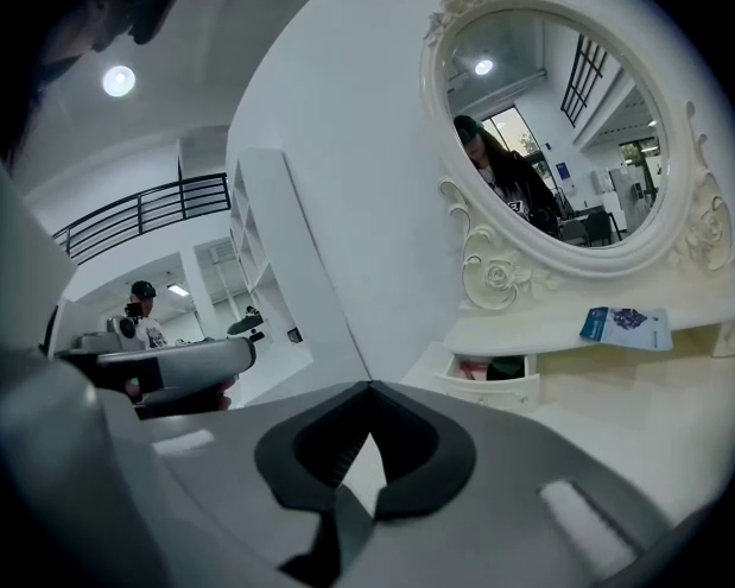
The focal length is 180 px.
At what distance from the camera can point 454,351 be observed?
32.5 cm

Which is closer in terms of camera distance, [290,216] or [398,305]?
[398,305]

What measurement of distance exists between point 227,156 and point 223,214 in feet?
3.03

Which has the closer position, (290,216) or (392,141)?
(392,141)

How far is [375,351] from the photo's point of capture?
33.45 inches

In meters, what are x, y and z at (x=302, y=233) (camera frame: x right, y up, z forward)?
(-0.331, 0.306, 0.851)

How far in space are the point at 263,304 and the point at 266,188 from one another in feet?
2.81

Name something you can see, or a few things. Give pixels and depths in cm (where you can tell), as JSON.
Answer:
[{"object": "person", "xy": [144, 309]}, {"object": "drawer", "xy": [490, 373], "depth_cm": 27.3}]

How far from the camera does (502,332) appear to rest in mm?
294

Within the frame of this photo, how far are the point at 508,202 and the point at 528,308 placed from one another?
8.68 inches

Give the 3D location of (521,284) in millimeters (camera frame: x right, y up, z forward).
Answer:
(317, 19, 299)

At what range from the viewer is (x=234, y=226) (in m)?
1.19

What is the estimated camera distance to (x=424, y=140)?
1.181ft

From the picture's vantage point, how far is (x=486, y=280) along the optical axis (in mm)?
338

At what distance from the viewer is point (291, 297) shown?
30.75 inches

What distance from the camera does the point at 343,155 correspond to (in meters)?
0.56

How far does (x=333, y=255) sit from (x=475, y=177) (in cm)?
65.7

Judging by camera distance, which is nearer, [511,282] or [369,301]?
[511,282]
